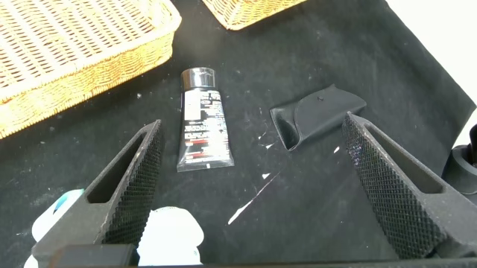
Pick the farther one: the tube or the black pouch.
black pouch
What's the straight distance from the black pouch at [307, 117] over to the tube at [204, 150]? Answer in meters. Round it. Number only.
0.17
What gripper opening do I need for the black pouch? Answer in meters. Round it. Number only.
0.06
